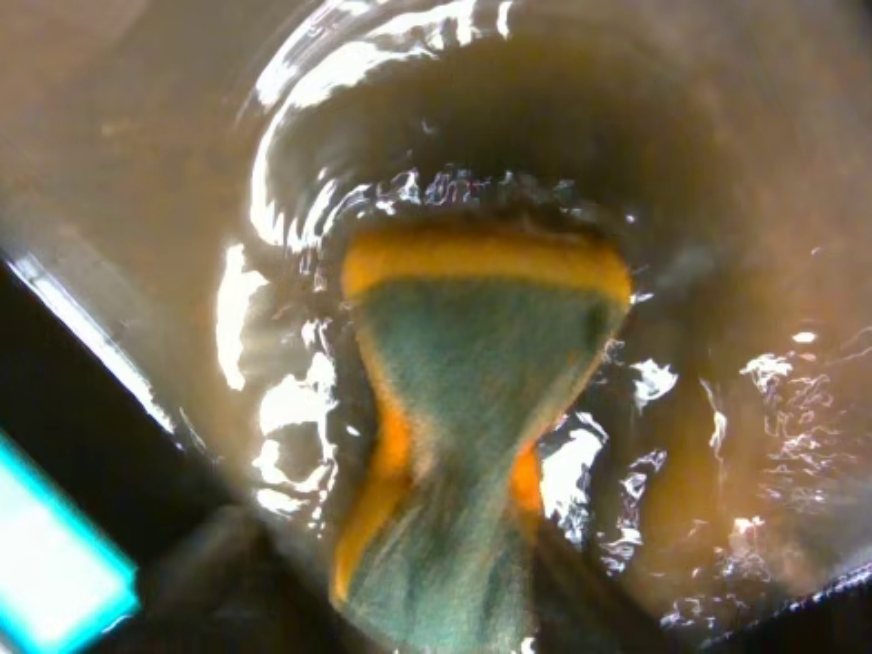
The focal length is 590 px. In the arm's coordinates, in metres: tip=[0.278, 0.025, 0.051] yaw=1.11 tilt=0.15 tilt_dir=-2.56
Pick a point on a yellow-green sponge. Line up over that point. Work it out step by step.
Yellow-green sponge: at (475, 393)
Going straight down, the gripper lands at: (403, 452)
Offset right in the picture ≈ 0.013 m
Offset up in the picture ≈ 0.016 m
Picture right, in the arm's axes = (cos(yaw), sin(yaw)) = (cos(1.11), sin(1.11)) = (0.445, 0.896)
Picture up, in the arm's axes = (-sin(yaw), cos(yaw)) = (-0.896, 0.445)
Move = offset right × picture right + offset up × picture up = 0.013 × (0.445, 0.896) + 0.016 × (-0.896, 0.445) = (-0.009, 0.019) m
Goal = tip + move = (0.278, 0.025) + (-0.009, 0.019) = (0.269, 0.044) m
Distance to move = √((-0.009)² + 0.019²) = 0.021 m
Lined up before moving (within 0.02 m)? 0.021 ≥ 0.02, so no
